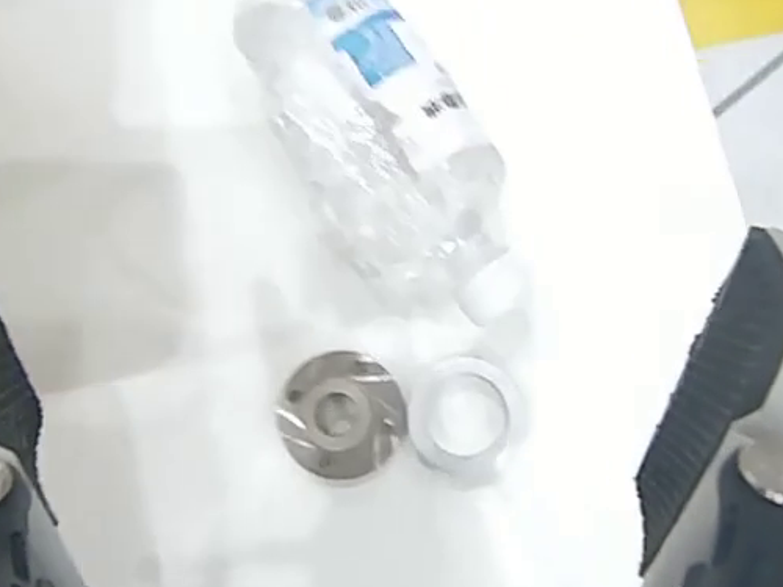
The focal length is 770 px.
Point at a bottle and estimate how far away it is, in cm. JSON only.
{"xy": [404, 177], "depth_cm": 32.9}
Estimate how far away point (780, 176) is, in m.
0.944
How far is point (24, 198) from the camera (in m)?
0.374
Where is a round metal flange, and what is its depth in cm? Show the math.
Position in the image: (342, 414)
Edges: (295, 369), (386, 460)
Size in pixels = √((386 - 295)² + (460 - 369)²) = 129 px
True size ≈ 5.5 cm
Distance = focal length · true size / size in pixels = 770 · 5.5 / 129 = 32.8 cm
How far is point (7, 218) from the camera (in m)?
0.373
